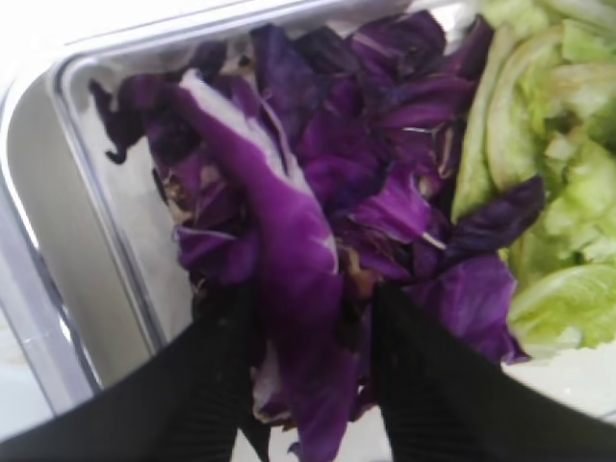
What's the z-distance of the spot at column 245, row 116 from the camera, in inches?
4.2
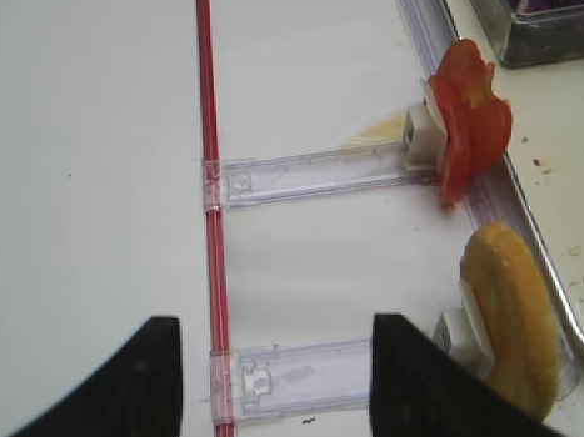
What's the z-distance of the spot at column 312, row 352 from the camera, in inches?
13.4
